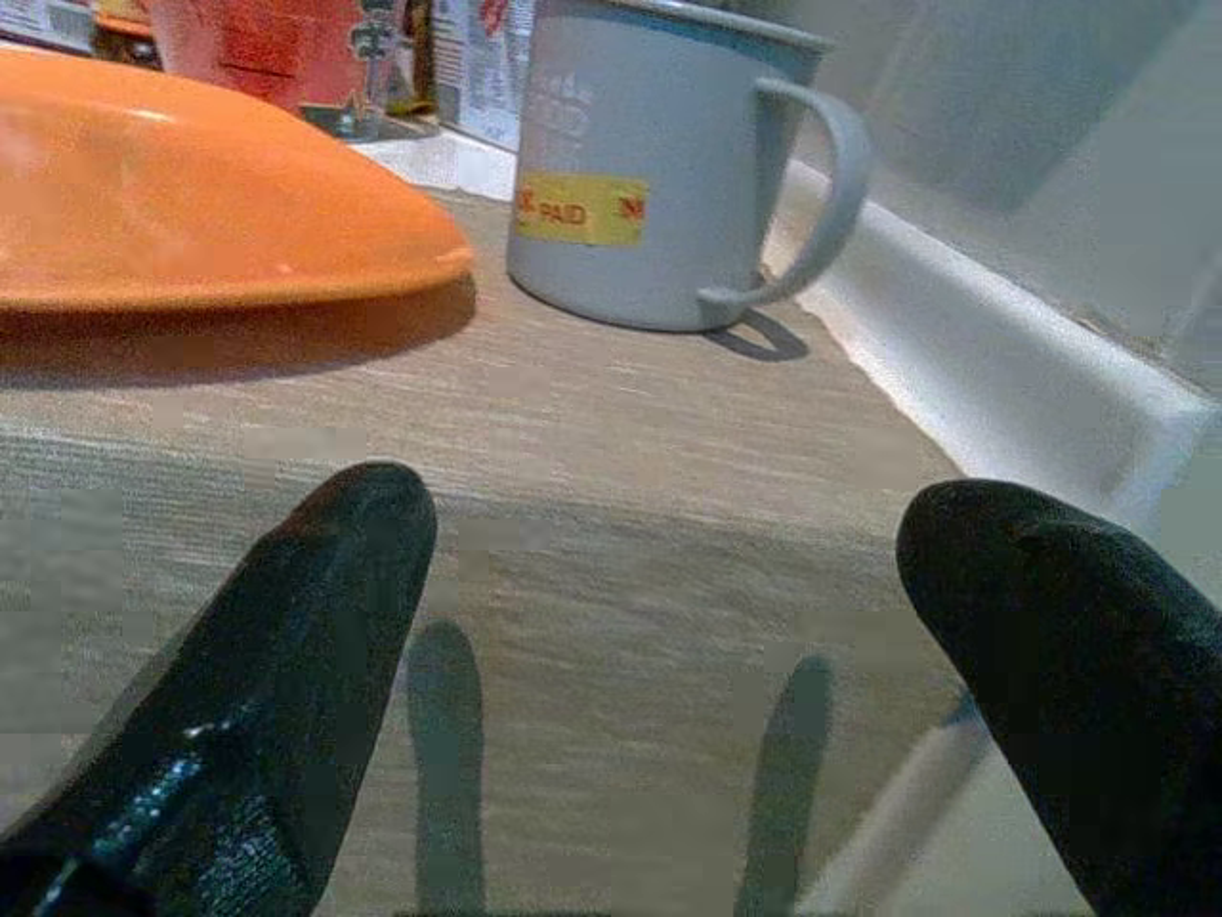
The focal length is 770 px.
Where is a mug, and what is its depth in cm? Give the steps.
Position in the image: (663, 106)
Endpoints: (520, 149), (866, 186)
Size in the image = sqrt((866 - 520)^2 + (186 - 149)^2) = 348 px
Real size: about 8.7 cm
Distance from the camera = focal length * real size / size in the image = 770 * 8.7 / 348 = 19.2 cm
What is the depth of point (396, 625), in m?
0.087
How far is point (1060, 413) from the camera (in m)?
0.147
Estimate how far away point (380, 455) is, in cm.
12.9
